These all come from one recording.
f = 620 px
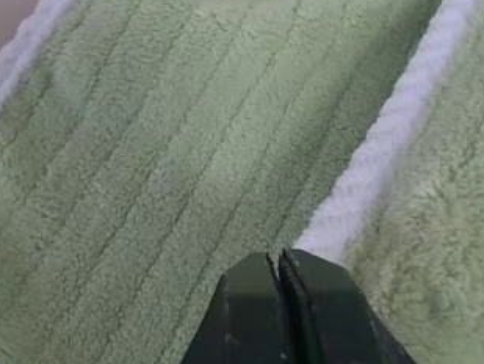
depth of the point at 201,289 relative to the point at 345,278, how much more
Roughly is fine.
4 centimetres.
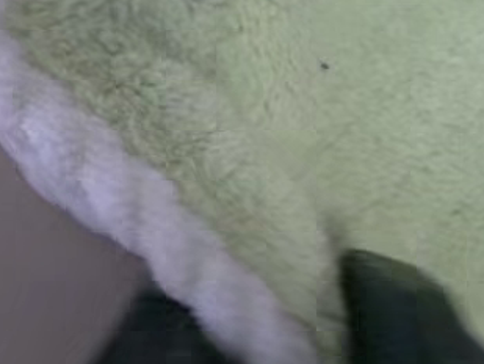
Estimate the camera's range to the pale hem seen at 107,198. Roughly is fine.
7 centimetres.
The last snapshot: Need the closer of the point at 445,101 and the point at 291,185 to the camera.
The point at 291,185.
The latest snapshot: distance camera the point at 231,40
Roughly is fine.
9 centimetres.
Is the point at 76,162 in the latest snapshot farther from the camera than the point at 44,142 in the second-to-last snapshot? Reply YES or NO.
NO.
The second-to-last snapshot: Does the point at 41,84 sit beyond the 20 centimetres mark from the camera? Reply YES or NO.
NO.
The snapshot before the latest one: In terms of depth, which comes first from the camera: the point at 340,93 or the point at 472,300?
The point at 472,300.
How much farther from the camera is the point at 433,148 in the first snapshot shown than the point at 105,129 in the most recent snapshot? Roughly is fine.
4 centimetres.
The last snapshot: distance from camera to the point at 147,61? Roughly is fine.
8 centimetres.
